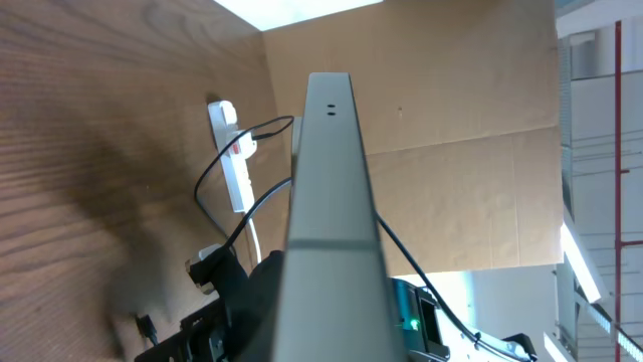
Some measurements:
the socket at [234, 156] distance from lens	58.1 cm.
the surface at [582, 348] distance to camera	303.5 cm.
closer: the surface at [389, 223] or the surface at [150, 115]	The surface at [150, 115].
closer one (the cardboard wall at [462, 131], the surface at [564, 279])	The cardboard wall at [462, 131].
estimated 3D distance, the surface at [150, 115] to the socket at [234, 156]	17.6 cm.
